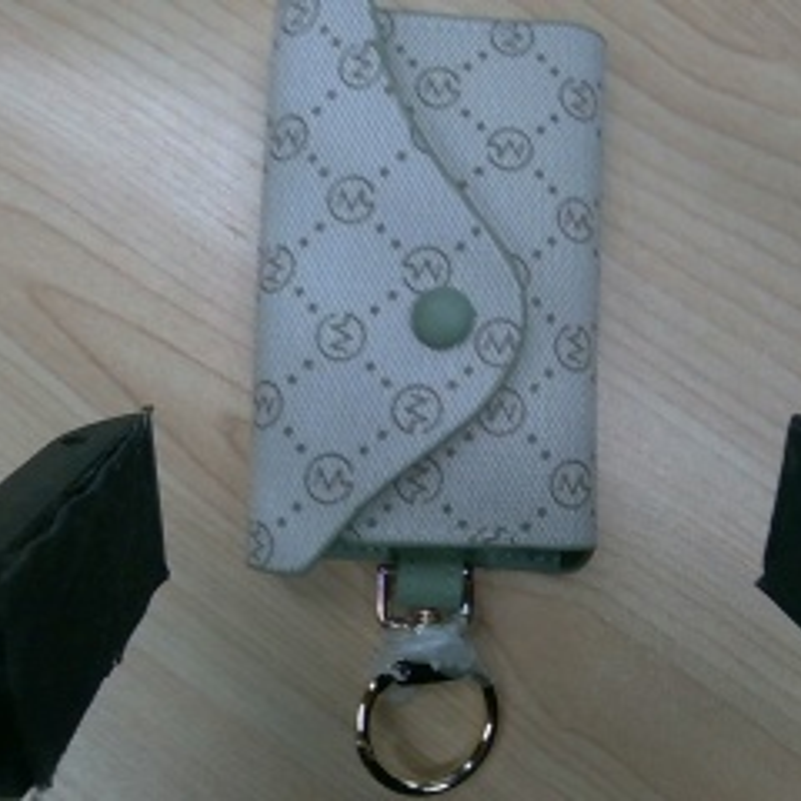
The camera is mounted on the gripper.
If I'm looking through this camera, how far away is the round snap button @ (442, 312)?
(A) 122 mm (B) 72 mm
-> (A) 122 mm
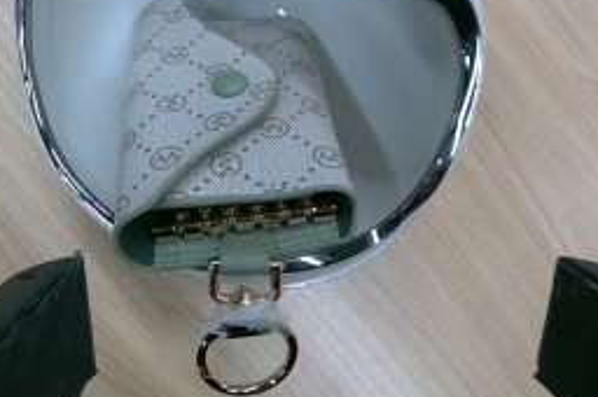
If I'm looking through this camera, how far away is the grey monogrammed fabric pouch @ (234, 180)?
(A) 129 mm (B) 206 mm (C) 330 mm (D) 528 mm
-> (A) 129 mm
